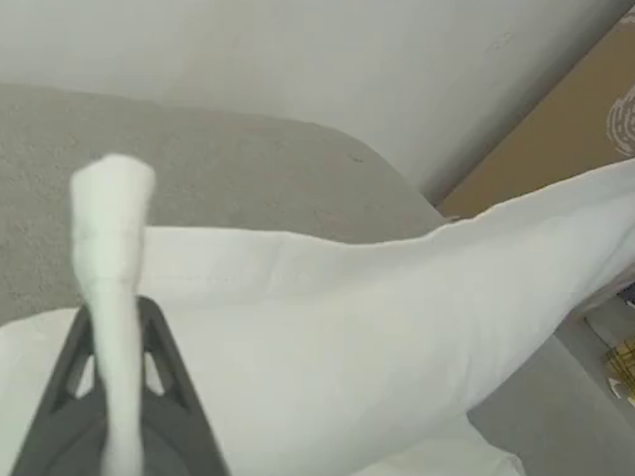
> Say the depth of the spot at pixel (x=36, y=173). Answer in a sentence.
The distance from the camera to the spot at pixel (x=36, y=173) is 14.0 inches.
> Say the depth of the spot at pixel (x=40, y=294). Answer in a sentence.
The distance from the camera to the spot at pixel (x=40, y=294) is 11.5 inches.
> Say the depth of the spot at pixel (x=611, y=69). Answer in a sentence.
The distance from the camera to the spot at pixel (x=611, y=69) is 43.9 inches.
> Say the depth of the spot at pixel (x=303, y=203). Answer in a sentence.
The distance from the camera to the spot at pixel (x=303, y=203) is 20.4 inches.
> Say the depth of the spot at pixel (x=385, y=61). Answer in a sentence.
The distance from the camera to the spot at pixel (x=385, y=61) is 36.9 inches.
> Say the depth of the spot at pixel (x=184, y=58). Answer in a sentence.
The distance from the camera to the spot at pixel (x=184, y=58) is 27.5 inches.
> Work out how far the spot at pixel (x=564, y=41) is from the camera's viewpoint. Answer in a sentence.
The distance from the camera to the spot at pixel (x=564, y=41) is 47.1 inches.
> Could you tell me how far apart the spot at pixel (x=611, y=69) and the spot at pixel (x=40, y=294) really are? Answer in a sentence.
The estimated distance from the spot at pixel (x=40, y=294) to the spot at pixel (x=611, y=69) is 41.7 inches.
